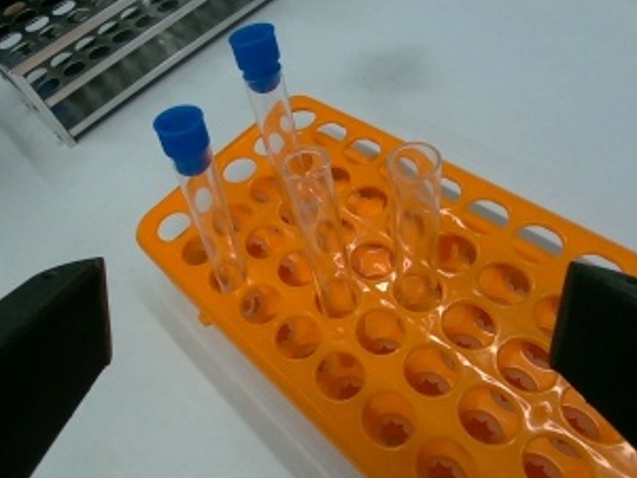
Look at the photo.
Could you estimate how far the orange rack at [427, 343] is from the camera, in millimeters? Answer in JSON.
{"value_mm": 169}

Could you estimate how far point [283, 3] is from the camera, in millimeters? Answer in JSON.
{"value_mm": 419}

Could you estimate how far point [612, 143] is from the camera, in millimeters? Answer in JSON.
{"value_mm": 267}

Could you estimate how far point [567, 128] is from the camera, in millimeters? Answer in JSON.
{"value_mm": 279}

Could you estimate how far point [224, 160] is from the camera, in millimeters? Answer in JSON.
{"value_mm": 241}

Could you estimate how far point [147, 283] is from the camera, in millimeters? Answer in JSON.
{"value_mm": 265}

